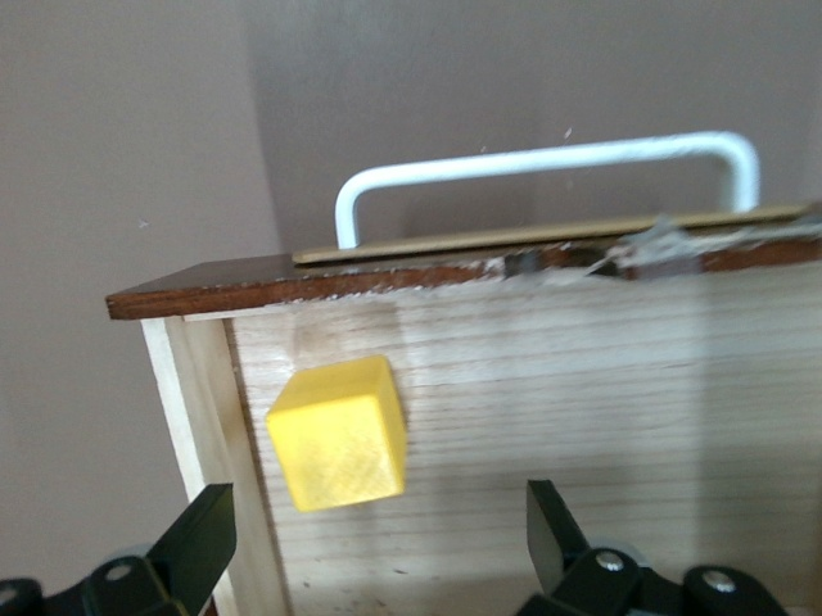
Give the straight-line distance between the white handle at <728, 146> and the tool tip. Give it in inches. 7.9 inches
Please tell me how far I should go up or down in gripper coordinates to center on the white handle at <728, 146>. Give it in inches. up 4.9 inches
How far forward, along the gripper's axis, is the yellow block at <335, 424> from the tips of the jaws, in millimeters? 33 millimeters
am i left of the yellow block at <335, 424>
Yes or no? no
